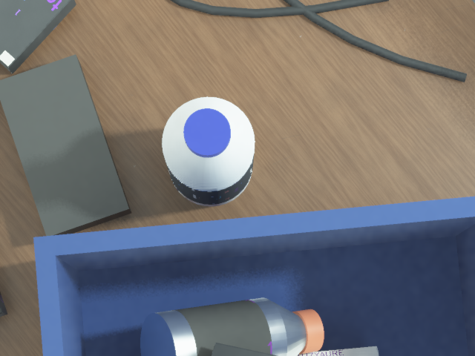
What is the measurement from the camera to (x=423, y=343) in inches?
49.78

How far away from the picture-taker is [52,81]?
1.255 meters

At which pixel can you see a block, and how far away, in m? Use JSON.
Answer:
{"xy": [63, 147], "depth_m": 1.250}

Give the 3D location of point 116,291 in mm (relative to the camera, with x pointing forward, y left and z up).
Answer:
(1268, 87, -82)

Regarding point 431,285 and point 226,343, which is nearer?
point 226,343

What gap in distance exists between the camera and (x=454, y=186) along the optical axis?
50.40 inches

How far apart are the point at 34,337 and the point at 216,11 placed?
272 mm

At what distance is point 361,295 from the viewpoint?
1.268 meters

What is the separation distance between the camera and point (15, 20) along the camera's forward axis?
1266mm

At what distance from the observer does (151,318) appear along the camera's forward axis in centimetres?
117.7

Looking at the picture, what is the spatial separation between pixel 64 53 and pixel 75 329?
0.218 meters

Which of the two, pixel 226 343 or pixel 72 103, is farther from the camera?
pixel 72 103

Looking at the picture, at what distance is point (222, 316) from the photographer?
1176 millimetres

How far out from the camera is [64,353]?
110.2cm

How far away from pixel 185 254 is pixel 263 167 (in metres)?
0.113

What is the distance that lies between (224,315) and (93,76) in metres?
0.223

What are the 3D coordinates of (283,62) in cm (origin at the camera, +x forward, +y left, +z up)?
(129.0, -3.4, 8.5)

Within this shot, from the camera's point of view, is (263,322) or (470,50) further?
(470,50)
